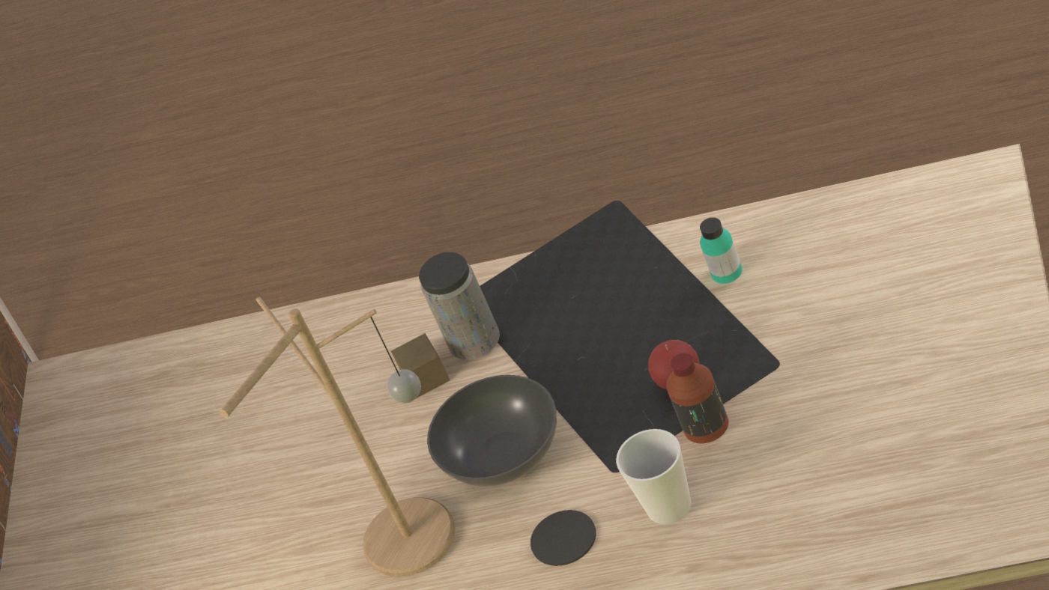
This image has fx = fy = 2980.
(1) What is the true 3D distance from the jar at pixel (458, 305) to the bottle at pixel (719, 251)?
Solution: 0.36 m
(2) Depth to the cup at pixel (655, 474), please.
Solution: 3.89 m
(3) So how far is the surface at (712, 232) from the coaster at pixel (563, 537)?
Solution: 0.48 m
